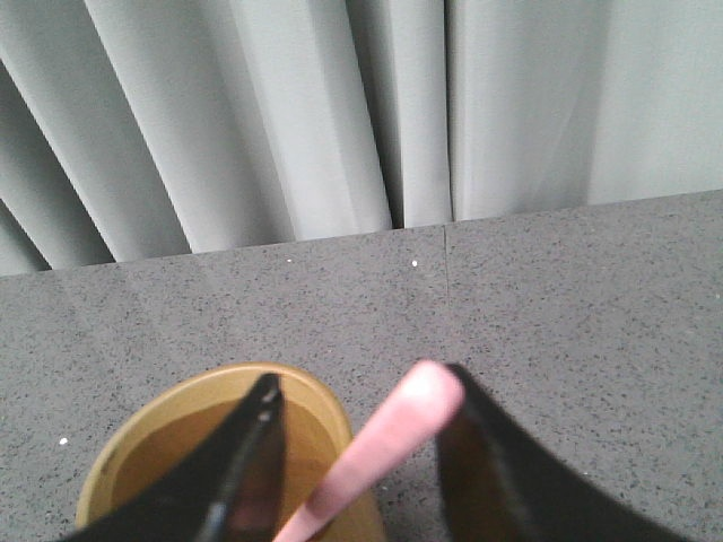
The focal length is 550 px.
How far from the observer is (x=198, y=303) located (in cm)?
45.0

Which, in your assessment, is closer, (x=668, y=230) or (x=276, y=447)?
(x=276, y=447)

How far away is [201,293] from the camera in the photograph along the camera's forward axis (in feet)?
1.505

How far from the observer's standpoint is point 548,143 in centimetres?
44.9

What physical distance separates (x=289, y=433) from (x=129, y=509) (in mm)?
135

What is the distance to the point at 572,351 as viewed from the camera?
1.099 ft

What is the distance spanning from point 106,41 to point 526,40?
11.64 inches

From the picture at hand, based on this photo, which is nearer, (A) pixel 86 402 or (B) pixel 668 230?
(A) pixel 86 402

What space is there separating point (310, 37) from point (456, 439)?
1.132ft

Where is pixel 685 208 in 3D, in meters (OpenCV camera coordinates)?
(0.248, -0.038, 0.426)

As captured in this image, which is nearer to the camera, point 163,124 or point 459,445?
point 459,445

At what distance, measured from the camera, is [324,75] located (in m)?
0.399

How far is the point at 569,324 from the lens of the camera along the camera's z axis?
35.3 centimetres

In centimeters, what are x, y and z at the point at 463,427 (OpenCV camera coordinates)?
(1.7, 2.8, 9.2)

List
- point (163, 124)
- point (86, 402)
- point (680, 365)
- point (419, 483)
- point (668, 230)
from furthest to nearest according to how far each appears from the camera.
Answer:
1. point (163, 124)
2. point (668, 230)
3. point (86, 402)
4. point (680, 365)
5. point (419, 483)

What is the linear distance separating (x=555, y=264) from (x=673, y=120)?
154mm

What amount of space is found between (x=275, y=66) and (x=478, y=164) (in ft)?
0.565

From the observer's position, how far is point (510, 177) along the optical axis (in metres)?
0.452

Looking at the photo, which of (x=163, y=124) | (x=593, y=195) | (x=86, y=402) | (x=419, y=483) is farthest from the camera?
(x=593, y=195)

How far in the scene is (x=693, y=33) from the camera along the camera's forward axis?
39.4 centimetres

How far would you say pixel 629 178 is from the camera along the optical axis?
18.69 inches

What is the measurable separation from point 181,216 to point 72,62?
145 mm

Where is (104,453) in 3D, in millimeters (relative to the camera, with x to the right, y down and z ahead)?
(-78, 61, 174)
